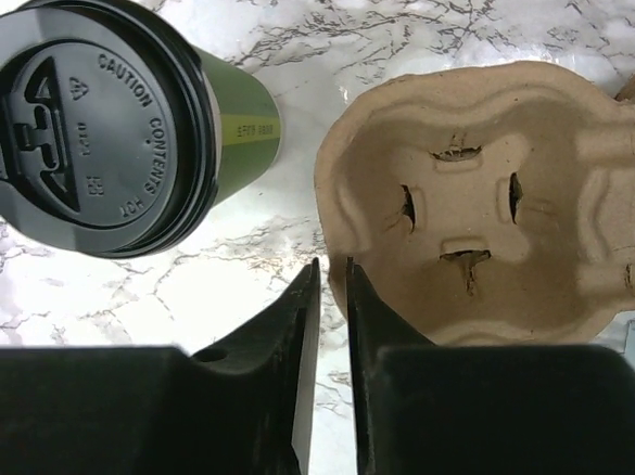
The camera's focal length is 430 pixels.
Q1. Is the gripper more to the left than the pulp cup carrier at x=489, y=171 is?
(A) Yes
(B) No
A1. (A)

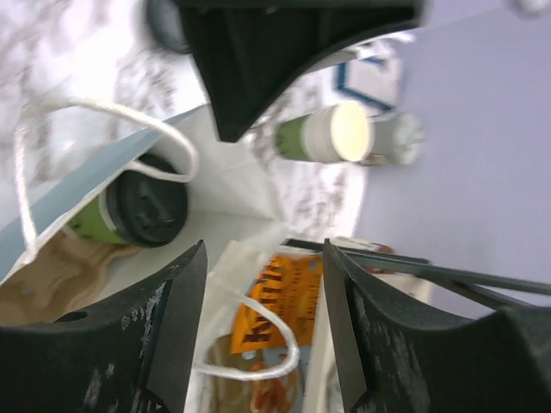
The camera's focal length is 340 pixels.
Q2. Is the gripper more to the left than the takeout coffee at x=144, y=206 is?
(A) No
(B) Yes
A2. (A)

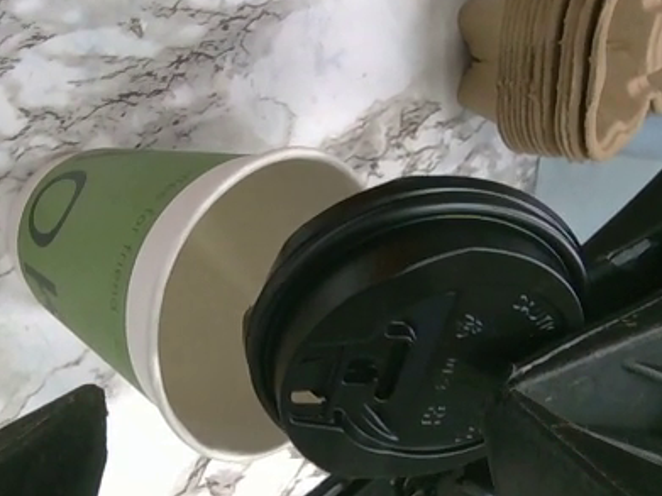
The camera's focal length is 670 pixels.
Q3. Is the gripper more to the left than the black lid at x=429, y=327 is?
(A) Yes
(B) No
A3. (A)

